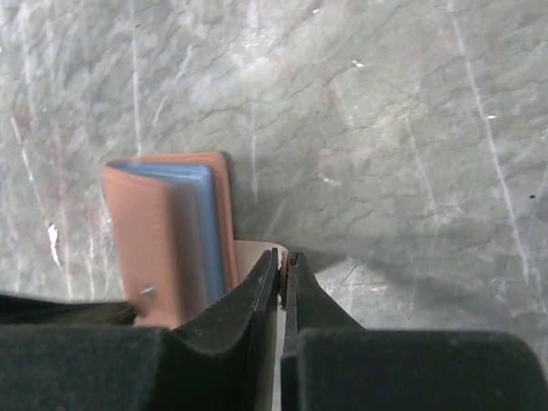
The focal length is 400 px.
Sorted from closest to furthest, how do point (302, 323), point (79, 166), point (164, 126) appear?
point (302, 323) < point (164, 126) < point (79, 166)

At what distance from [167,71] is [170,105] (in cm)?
1.6

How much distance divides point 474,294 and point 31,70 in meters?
0.277

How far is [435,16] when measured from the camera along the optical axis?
0.120m

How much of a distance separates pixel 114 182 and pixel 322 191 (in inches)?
4.30

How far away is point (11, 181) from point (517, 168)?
12.92 inches

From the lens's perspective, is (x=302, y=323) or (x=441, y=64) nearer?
(x=302, y=323)

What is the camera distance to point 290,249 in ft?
0.562

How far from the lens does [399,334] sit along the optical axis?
0.032 m

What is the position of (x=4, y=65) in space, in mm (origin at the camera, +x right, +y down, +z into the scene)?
(-179, -93, 277)

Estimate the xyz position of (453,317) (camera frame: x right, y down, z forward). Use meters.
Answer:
(0.063, 0.039, 0.137)

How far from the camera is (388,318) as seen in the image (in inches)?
5.96

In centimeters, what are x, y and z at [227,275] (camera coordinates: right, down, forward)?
(-2.1, 3.3, 19.0)

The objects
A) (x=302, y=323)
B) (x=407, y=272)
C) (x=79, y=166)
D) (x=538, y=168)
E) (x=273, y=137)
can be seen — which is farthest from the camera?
(x=79, y=166)

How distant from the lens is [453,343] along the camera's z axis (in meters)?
0.031

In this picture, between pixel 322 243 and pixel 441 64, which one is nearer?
pixel 441 64

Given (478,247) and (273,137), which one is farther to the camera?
(273,137)

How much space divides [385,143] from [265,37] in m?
0.064

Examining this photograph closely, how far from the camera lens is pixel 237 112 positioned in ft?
0.566

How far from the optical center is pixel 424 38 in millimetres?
124

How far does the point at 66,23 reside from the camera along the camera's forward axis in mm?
227

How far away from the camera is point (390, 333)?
0.104 ft

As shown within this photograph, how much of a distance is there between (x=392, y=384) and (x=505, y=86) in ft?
0.372
